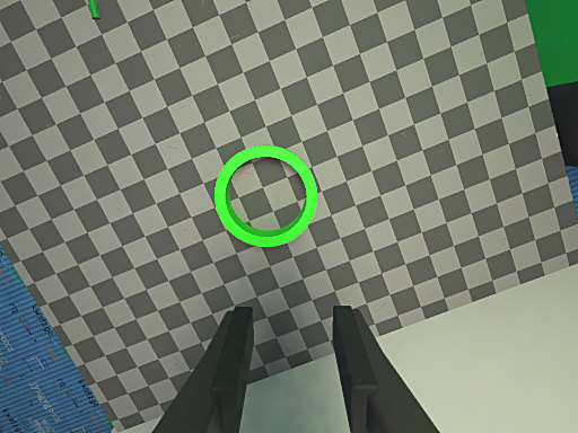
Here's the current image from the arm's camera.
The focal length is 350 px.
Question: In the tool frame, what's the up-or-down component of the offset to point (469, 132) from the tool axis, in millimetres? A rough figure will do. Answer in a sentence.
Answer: You need 53 millimeters up.

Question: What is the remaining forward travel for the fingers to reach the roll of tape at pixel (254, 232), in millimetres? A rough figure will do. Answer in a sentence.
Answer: I'd say 232 millimeters.

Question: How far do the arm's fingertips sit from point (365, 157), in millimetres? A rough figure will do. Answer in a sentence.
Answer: It measures 263 millimeters.

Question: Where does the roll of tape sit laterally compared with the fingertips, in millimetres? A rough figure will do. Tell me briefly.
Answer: Estimate: 36 millimeters left.

